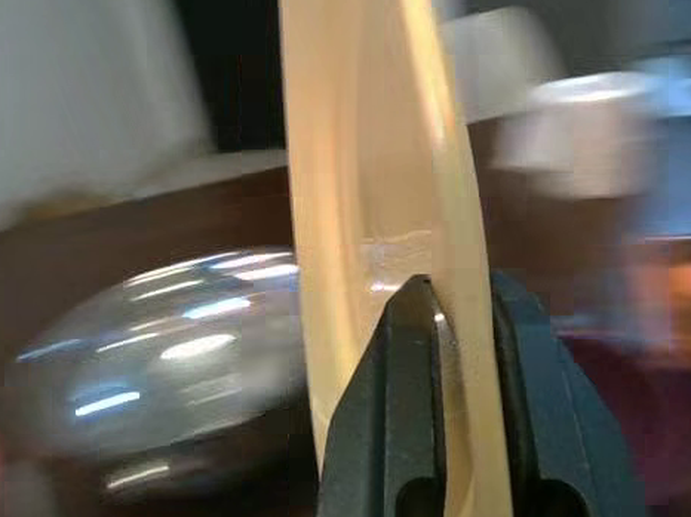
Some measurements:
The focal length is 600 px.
Guess how far the plate at [356, 132] is from the lens.
(A) 47.0 cm
(B) 77.5 cm
(C) 28.5 cm
(D) 17.3 cm
=> D
Which of the point at [322, 245] or the point at [469, 171] is the shorter distance from the camera?
(A) the point at [469, 171]
(B) the point at [322, 245]
=> A
which one is more distant the point at [435, 28] or the point at [387, 217]
(A) the point at [435, 28]
(B) the point at [387, 217]
=> B
please estimate depth for the point at [393, 430]
(A) 3.4 cm
(B) 0.8 cm
(C) 1.6 cm
(D) 7.1 cm
=> D
Say the depth of the point at [337, 221].
(A) 19.6 cm
(B) 38.1 cm
(C) 73.8 cm
(D) 10.1 cm
=> A
What's the distance to the point at [521, 305] from the camera position?
(A) 8.5 cm
(B) 2.4 cm
(C) 4.6 cm
=> A
